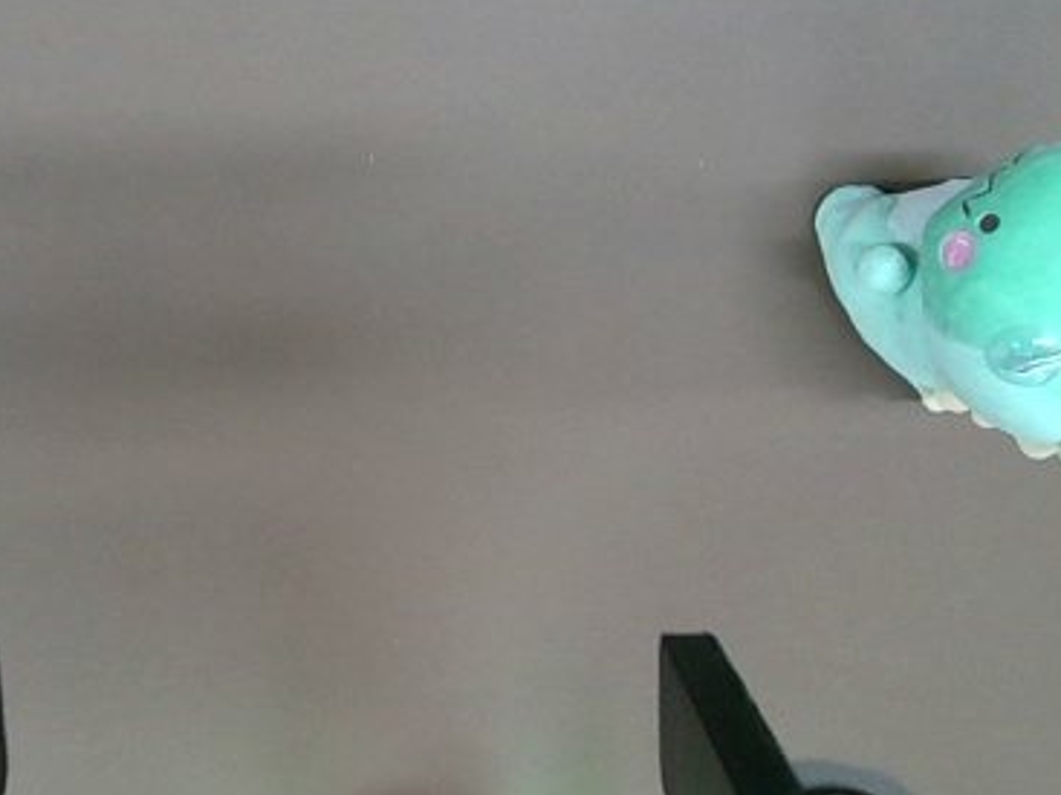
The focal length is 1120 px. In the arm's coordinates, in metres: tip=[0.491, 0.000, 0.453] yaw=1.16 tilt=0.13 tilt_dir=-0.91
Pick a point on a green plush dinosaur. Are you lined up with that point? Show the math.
Green plush dinosaur: at (1021, 304)
Going straight down, the gripper lands at: (427, 170)
Gap right in the image ≈ 0.240 m
Gap up in the image ≈ -0.027 m
Image right, in the arm's axes = (cos(yaw), sin(yaw)) = (cos(1.16), sin(1.16)) = (0.399, 0.917)
Image up, in the arm's axes = (-sin(yaw), cos(yaw)) = (-0.917, 0.399)
Move = gap right · image right + gap up · image up = 0.240 · (0.399, 0.917) + (-0.027) · (-0.917, 0.399) = (0.121, 0.209) m
New position = tip + move = (0.491, 0.000) + (0.121, 0.209) = (0.612, 0.209) m
Distance to move = √(0.121² + 0.209²) = 0.241 m
Lined up (within 0.02 m)? 0.241 ≥ 0.02, so no
